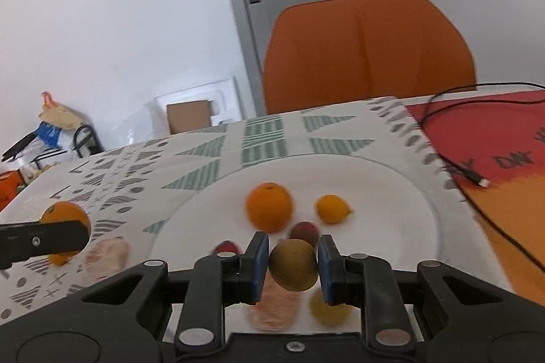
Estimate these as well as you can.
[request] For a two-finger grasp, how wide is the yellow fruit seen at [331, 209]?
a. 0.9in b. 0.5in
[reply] a. 0.9in
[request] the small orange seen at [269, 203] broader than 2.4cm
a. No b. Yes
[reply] b. Yes
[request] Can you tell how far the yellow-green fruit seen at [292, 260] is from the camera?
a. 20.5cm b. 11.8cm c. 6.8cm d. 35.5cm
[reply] b. 11.8cm
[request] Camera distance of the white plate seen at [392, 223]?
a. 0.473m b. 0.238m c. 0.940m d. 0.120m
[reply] b. 0.238m
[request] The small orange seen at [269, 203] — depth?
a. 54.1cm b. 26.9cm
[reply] b. 26.9cm
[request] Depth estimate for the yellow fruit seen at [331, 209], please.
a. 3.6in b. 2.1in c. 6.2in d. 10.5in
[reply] d. 10.5in
